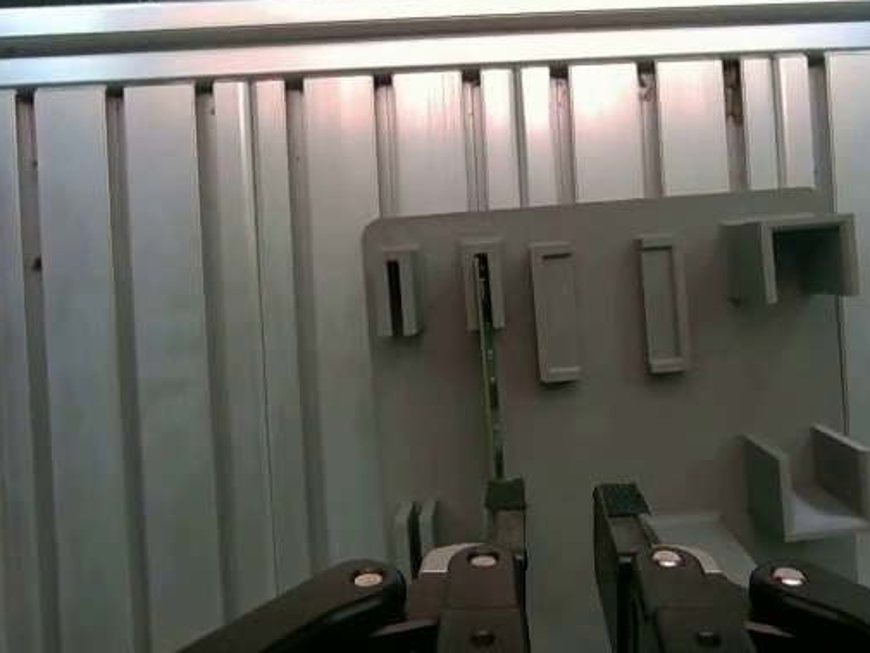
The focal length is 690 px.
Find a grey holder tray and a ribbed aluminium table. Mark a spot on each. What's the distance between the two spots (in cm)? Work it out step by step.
Grey holder tray: pixel (693, 429), depth ≈ 30.2 cm
Ribbed aluminium table: pixel (176, 343), depth ≈ 30.0 cm
Difference in the image plane ≈ 23.2 cm
Depth difference = 30.2 - 30.0 = 0.2 cm
Distance = sqrt(difference in the image plane^2 + depth difference^2) = sqrt(23.2^2 + 0.2^2) = 23.2 cm
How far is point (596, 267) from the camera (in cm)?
30.0
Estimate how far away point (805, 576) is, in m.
0.10
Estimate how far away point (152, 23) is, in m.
0.30
